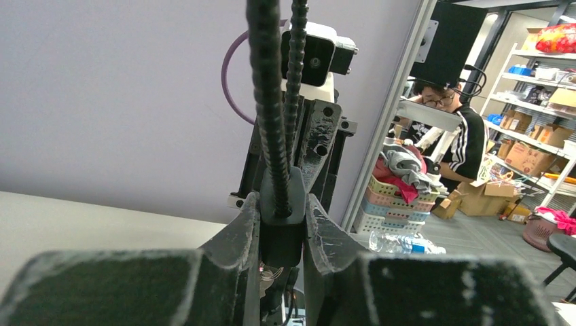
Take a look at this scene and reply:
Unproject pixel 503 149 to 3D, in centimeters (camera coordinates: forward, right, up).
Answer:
(371.8, 274.4, 17.8)

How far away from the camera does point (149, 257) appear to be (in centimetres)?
3.5

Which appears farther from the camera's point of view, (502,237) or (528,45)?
(528,45)

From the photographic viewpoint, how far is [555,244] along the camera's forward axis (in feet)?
5.470

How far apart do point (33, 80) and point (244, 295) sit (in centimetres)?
86.2

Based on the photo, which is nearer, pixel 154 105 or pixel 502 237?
pixel 154 105

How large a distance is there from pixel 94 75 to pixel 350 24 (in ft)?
1.984

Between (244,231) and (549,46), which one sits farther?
(549,46)

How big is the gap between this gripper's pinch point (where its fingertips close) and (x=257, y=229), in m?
0.055

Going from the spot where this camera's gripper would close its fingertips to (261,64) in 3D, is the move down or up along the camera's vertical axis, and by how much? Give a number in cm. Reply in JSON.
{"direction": "up", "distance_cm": 3.7}

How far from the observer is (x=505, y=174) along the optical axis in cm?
348.9

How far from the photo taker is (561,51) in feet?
10.341

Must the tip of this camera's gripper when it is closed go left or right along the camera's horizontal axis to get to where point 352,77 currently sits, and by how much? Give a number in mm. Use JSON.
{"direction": "right", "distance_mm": 156}

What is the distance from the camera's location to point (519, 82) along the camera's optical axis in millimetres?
3702

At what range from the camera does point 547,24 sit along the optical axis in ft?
11.846

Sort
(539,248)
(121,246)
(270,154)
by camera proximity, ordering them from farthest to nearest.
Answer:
(539,248) > (121,246) > (270,154)

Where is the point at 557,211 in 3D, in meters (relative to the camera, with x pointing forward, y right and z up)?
(2.871, 2.652, -0.476)

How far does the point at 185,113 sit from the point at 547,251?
139.97 inches

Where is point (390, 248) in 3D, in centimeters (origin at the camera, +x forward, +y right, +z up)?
(81.1, 28.0, -23.6)

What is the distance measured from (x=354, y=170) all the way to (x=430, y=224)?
2.295 m

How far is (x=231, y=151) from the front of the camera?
78.1 centimetres

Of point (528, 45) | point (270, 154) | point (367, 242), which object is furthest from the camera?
point (528, 45)

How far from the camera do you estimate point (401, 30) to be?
0.689 metres

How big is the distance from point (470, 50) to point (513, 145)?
11.998 feet

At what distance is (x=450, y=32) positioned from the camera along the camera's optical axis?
78.1cm

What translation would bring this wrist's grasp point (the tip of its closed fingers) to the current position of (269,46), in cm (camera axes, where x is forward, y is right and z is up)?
(-9.4, -0.1, 4.0)

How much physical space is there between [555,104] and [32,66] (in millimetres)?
4295
